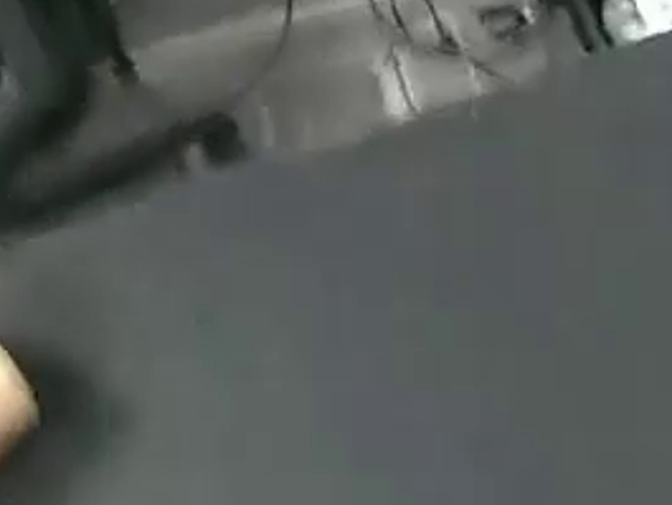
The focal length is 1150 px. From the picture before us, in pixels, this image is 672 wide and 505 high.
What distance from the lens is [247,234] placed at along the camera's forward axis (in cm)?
37.0

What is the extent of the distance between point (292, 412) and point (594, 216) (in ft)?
0.347

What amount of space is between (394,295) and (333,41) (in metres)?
1.089

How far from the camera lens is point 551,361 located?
12.79 inches

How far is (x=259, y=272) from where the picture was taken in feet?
1.189

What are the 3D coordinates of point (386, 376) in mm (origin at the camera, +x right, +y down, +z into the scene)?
(15, 36, 336)

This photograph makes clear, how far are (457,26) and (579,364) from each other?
1.086 m

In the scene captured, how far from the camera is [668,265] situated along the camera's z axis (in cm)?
32.9

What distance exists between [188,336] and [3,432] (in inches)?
2.49

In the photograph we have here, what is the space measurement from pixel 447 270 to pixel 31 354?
0.450 feet

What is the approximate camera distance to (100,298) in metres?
0.374

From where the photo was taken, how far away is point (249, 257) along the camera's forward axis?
36.6 centimetres

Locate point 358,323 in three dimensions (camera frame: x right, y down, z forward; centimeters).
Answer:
(0.7, 2.1, 34.5)

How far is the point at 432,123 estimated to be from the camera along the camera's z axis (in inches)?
14.56

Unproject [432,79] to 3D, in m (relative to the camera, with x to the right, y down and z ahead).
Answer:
(0.110, -0.196, 1.344)

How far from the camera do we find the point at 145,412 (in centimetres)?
35.1

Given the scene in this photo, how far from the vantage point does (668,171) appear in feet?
1.120

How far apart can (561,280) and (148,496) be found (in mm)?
138
